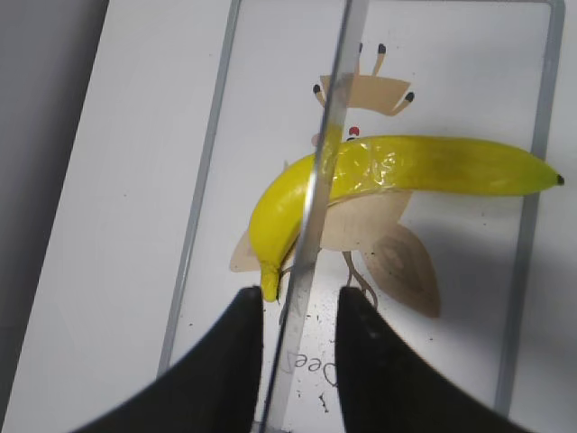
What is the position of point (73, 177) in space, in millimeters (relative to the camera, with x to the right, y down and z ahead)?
(-177, -21, 363)

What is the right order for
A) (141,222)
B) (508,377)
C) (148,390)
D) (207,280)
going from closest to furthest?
(148,390)
(508,377)
(207,280)
(141,222)

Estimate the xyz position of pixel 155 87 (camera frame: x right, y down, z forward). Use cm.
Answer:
(-10.6, -9.1, 34.7)

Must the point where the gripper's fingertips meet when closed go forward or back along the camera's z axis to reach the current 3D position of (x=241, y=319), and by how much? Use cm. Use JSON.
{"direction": "back", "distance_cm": 2.3}

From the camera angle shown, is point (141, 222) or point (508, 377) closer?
point (508, 377)

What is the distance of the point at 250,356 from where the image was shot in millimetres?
94

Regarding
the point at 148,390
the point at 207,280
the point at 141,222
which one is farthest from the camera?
the point at 141,222

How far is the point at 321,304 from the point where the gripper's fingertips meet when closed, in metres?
0.172

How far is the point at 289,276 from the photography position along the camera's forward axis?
29.4 cm

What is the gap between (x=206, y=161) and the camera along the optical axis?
0.322 metres

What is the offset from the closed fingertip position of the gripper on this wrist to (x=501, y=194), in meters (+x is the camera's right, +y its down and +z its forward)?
(0.111, -0.037, 0.121)

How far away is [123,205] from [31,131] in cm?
10.1

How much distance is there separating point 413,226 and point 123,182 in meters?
0.221

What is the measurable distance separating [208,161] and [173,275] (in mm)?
88

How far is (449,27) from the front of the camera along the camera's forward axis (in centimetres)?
28.0

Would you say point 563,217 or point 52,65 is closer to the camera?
point 563,217

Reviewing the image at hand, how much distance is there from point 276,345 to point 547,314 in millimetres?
164

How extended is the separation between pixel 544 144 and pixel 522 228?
0.051 m

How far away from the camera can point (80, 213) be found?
35.8 centimetres

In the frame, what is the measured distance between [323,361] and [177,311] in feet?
0.362

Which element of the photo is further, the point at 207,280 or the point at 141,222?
the point at 141,222

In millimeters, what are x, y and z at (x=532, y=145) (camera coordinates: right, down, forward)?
(141, -34, 261)

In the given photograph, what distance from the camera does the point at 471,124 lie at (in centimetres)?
27.1

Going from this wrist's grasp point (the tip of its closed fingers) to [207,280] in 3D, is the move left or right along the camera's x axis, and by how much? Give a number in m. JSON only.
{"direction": "left", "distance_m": 0.061}

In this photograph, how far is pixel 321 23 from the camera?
305 millimetres

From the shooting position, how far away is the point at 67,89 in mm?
384

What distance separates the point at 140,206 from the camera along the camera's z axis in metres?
0.342
